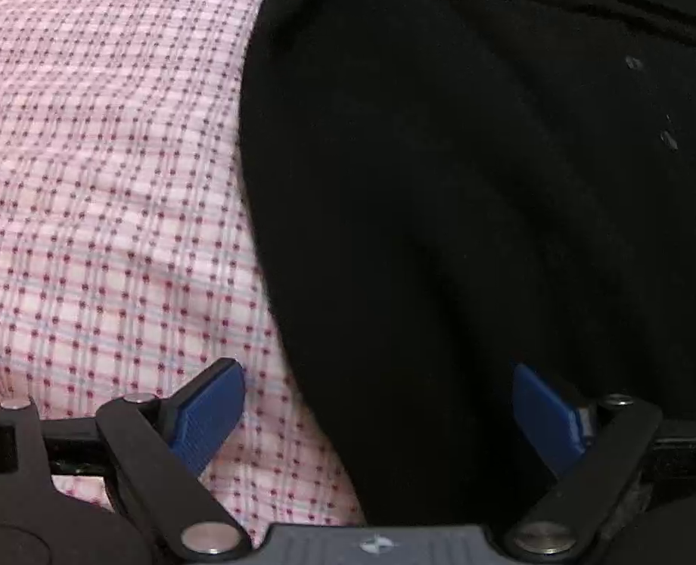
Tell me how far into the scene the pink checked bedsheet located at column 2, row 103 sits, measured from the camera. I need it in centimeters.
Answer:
18.6 centimeters
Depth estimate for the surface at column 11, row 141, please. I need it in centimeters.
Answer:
17.6 centimeters
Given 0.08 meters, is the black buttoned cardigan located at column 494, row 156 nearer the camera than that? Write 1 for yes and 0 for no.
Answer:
0
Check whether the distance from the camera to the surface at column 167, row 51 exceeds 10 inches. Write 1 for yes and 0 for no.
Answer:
0
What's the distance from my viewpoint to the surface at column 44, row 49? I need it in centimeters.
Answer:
20.3 centimeters
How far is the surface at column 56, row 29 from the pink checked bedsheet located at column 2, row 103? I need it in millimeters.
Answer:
49 millimeters
